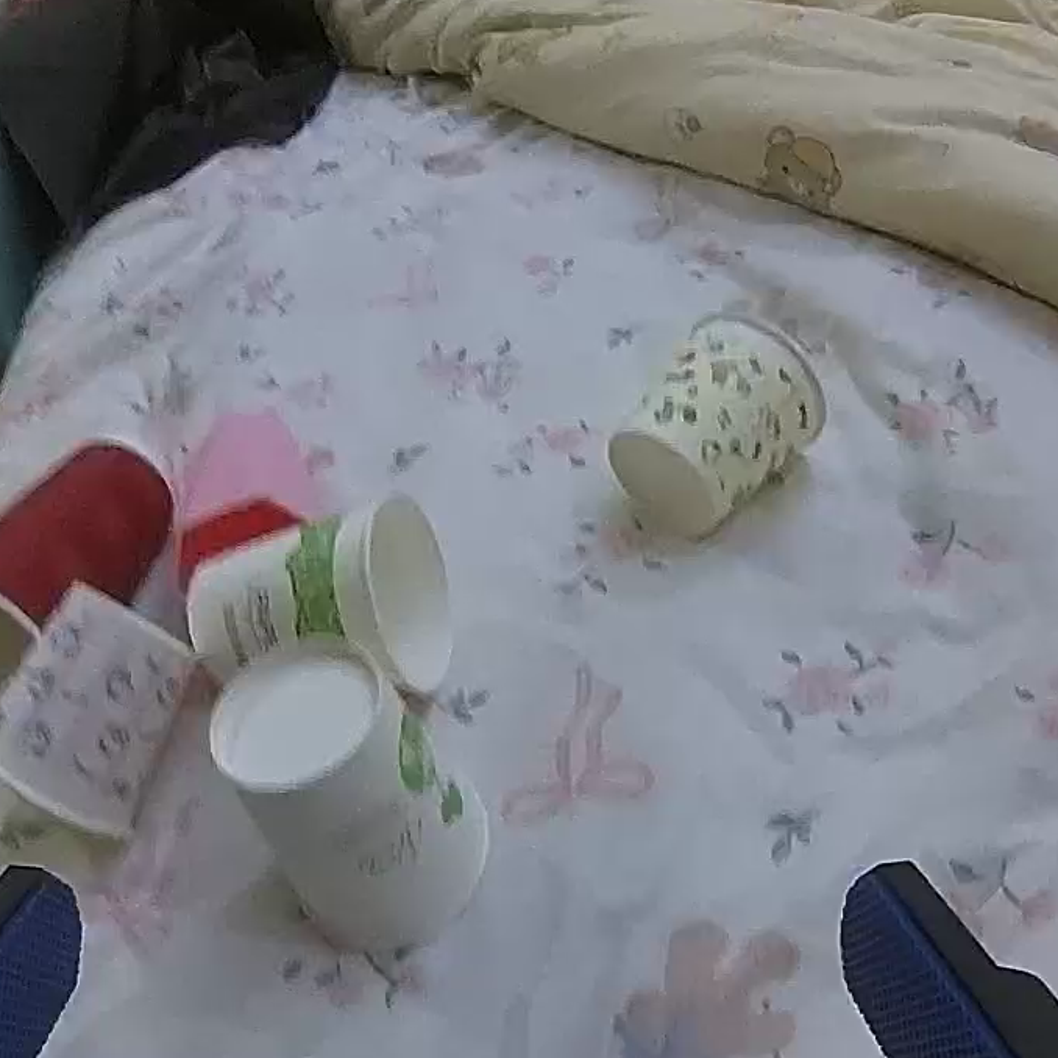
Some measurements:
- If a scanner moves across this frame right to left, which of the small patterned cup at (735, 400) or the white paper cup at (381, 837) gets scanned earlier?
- The small patterned cup
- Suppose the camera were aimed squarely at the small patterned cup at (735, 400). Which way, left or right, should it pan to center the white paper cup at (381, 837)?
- Left
